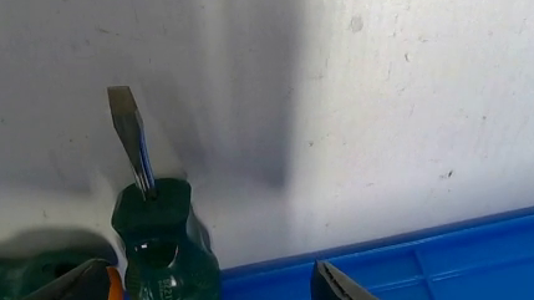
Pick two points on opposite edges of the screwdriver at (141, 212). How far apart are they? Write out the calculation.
True size ≈ 2.4 cm
Edge pixels: (112, 219), (189, 203)
Apparent size = sqrt((189 - 112)^2 + (219 - 203)^2) = 79 px
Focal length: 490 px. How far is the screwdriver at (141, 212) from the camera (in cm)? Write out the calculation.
Distance = focal length * true size / apparent size = 490 * 2.4 / 79 = 14.9 cm
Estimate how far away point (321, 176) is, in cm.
16.7
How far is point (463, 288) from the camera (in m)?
0.18
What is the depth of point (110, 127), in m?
0.15
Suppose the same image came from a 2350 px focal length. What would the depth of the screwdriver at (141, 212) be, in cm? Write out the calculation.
Distance = focal length * true size / apparent size = 2350 * 2.4 / 79 = 71.4 cm
